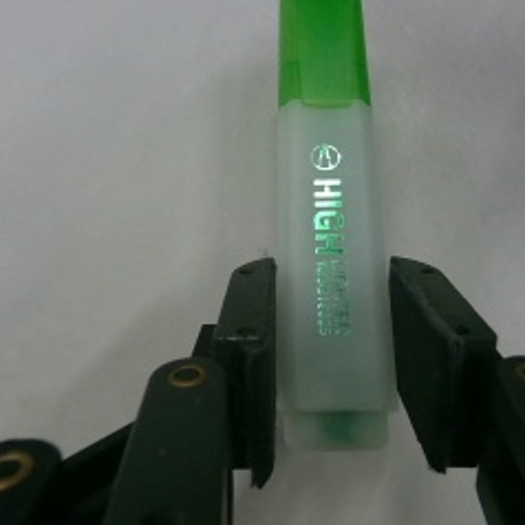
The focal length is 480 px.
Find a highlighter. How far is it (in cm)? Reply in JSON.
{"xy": [334, 316], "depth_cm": 8.3}
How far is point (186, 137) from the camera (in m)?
0.15
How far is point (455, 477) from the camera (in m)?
0.12
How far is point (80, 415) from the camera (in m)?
0.12
